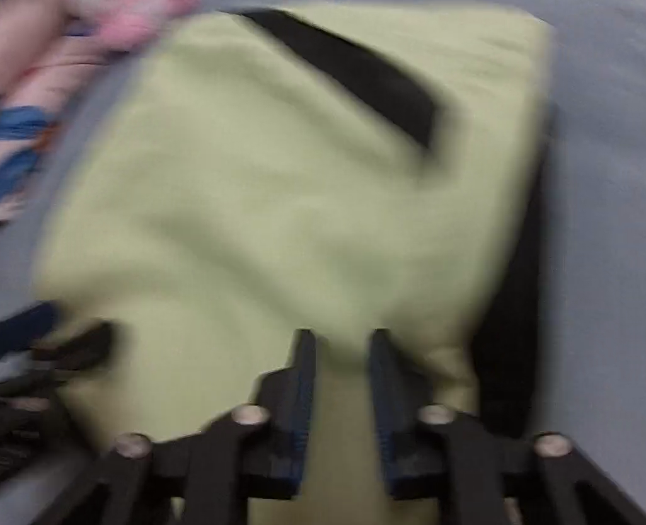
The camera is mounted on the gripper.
Give the pixel coordinates of the green garment. If it isn't there, say "unknown". (241, 209)
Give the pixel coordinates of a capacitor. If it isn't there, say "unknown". unknown
